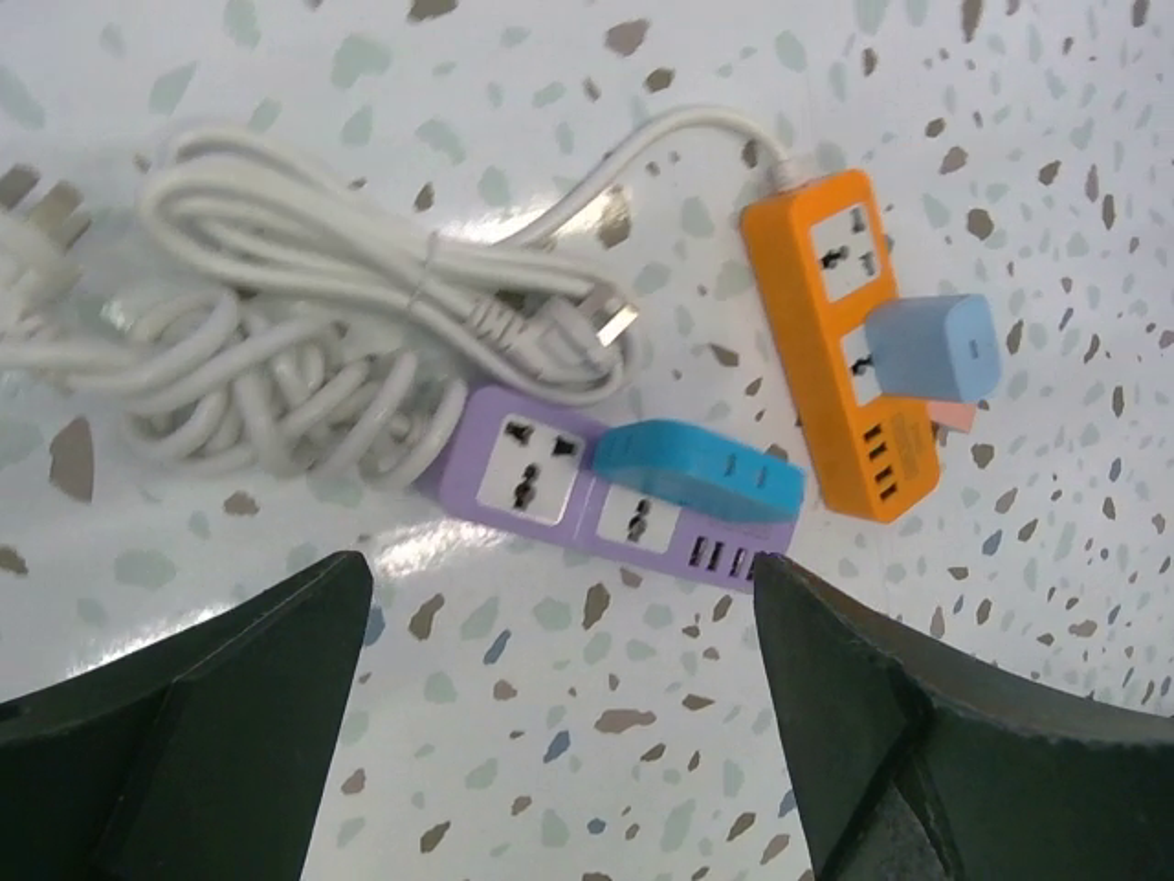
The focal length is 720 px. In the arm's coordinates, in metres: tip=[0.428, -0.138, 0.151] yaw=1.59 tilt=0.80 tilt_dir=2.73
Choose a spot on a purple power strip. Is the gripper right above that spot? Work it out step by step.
Purple power strip: pixel (683, 542)
Where the gripper would land: (448, 481)
Offset right in the image ≈ 0.095 m
Offset up in the image ≈ -0.032 m
Image right, in the arm's axes = (cos(yaw), sin(yaw)) = (cos(1.59), sin(1.59)) = (-0.019, 1.000)
Image up, in the arm's axes = (-sin(yaw), cos(yaw)) = (-1.000, -0.019)
Move = offset right × image right + offset up × image up = 0.095 × (-0.019, 1.000) + (-0.032) × (-1.000, -0.019) = (0.030, 0.096) m
Goal = tip + move = (0.428, -0.138) + (0.030, 0.096) = (0.458, -0.042) m
Length of the move = √(0.030² + 0.096²) = 0.101 m
Lined up (within 0.02 m)? 0.101 ≥ 0.02, so no
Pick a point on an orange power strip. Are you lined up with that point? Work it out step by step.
Orange power strip: pixel (817, 248)
Where the gripper would land: (448, 481)
Offset right in the image ≈ 0.155 m
Offset up in the image ≈ 0.088 m
Image right, in the arm's axes = (cos(yaw), sin(yaw)) = (cos(1.59), sin(1.59)) = (-0.019, 1.000)
Image up, in the arm's axes = (-sin(yaw), cos(yaw)) = (-1.000, -0.019)
Move = offset right × image right + offset up × image up = 0.155 × (-0.019, 1.000) + 0.088 × (-1.000, -0.019) = (-0.091, 0.153) m
Goal = tip + move = (0.428, -0.138) + (-0.091, 0.153) = (0.337, 0.015) m
Length of the move = √((-0.091)² + 0.153²) = 0.178 m
Lined up (within 0.02 m)? 0.178 ≥ 0.02, so no
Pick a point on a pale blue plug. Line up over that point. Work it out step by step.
Pale blue plug: pixel (930, 344)
Where the gripper would land: (448, 481)
Offset right in the image ≈ 0.187 m
Offset up in the image ≈ 0.048 m
Image right, in the arm's axes = (cos(yaw), sin(yaw)) = (cos(1.59), sin(1.59)) = (-0.019, 1.000)
Image up, in the arm's axes = (-sin(yaw), cos(yaw)) = (-1.000, -0.019)
Move = offset right × image right + offset up × image up = 0.187 × (-0.019, 1.000) + 0.048 × (-1.000, -0.019) = (-0.052, 0.186) m
Goal = tip + move = (0.428, -0.138) + (-0.052, 0.186) = (0.376, 0.048) m
Length of the move = √((-0.052)² + 0.186²) = 0.193 m
Lined up to begin with (within 0.02 m)? 0.193 ≥ 0.02, so no
